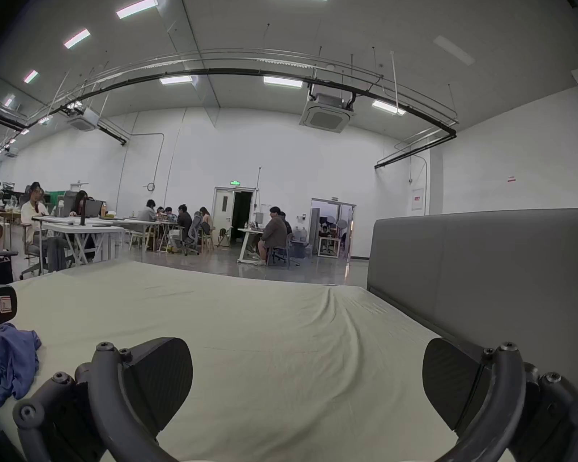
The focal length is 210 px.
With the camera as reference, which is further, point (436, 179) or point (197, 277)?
point (436, 179)

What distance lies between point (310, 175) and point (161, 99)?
6.695m

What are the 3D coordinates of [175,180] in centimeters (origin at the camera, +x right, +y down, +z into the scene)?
(-423.2, -189.1, 681.1)

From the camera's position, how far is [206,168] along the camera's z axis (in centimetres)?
695.1

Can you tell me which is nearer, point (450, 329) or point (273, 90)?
point (450, 329)

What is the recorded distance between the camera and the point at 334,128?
4286 millimetres

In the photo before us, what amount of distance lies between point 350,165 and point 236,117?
189.00 inches

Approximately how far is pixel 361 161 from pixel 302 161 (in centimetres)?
233.6

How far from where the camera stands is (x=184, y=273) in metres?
1.273

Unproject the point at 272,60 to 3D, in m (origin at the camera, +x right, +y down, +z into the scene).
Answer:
(-0.388, -3.273, 3.072)

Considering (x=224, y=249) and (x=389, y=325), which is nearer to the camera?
(x=389, y=325)

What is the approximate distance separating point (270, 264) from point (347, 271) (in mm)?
1970

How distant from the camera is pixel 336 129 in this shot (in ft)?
14.215

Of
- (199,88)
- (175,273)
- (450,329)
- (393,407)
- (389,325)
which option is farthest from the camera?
(199,88)

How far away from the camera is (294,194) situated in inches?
287.05

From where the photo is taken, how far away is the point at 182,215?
14.464 feet

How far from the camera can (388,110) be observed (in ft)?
18.081

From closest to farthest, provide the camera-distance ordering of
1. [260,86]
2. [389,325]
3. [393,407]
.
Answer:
[393,407] → [389,325] → [260,86]

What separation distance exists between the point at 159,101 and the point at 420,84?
8.977 meters

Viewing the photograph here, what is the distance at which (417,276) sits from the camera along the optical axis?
84.2 cm

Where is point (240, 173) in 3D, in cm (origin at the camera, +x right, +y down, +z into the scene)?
(-176.2, -204.1, 708.7)

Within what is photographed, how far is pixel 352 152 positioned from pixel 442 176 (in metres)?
3.799

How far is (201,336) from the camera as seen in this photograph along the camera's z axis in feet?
1.828
